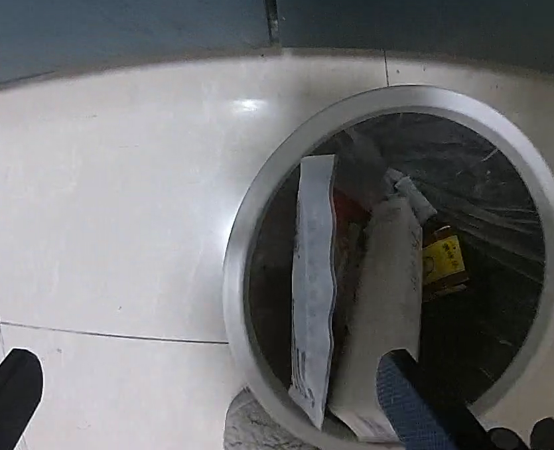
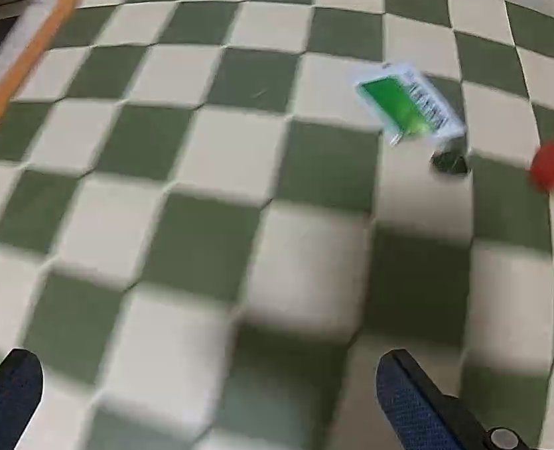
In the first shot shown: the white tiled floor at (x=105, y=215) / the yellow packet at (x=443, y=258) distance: 39.8 centimeters.
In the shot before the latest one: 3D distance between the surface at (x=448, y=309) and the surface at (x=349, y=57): 30.3 centimeters.
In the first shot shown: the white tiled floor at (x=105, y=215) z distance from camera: 48.9 centimeters.
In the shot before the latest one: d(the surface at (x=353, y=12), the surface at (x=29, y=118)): 43.9 centimeters.
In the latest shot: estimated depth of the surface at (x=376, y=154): 29.4 centimeters.
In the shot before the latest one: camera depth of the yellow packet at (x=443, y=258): 37.6 centimeters.
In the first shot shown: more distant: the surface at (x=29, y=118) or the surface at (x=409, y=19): The surface at (x=29, y=118).
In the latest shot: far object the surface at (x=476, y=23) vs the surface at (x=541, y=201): The surface at (x=476, y=23).
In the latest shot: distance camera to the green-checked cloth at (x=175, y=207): 28.1 centimeters.
